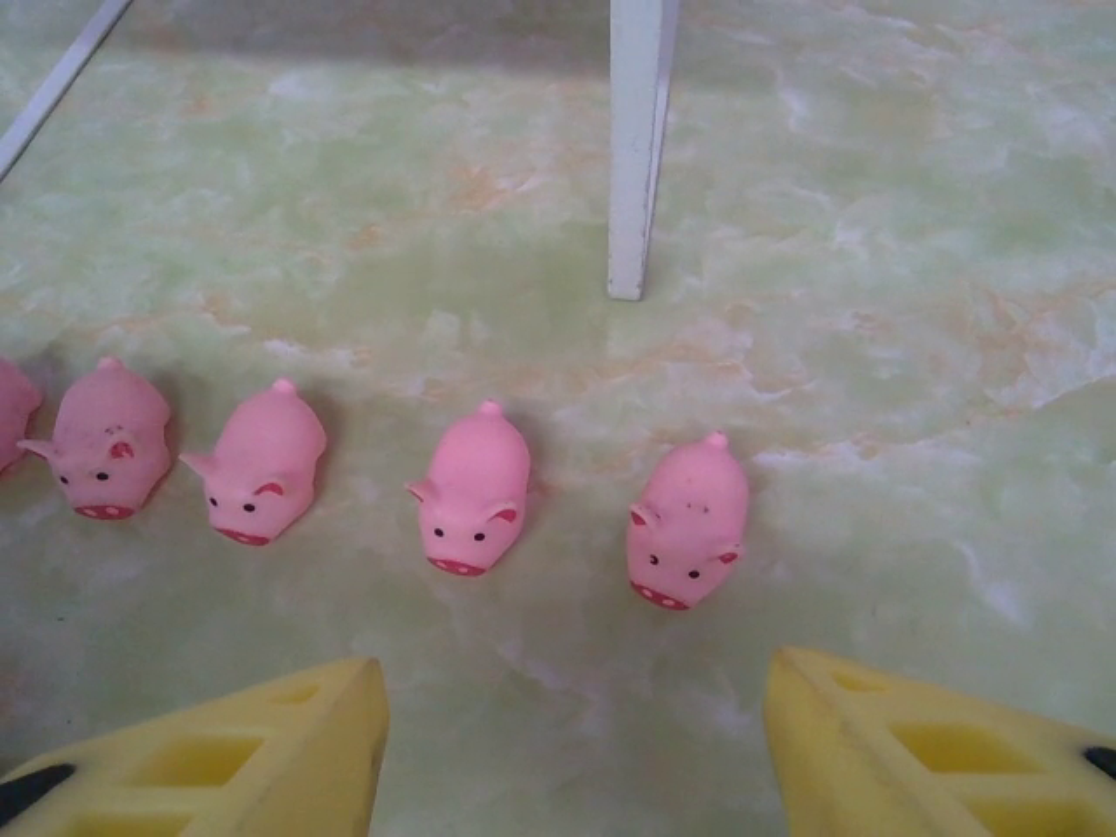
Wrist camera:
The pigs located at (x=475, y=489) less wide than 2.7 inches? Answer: Yes.
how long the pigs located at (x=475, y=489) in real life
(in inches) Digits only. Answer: 1.8
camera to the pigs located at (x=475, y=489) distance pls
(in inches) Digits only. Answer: 7.6
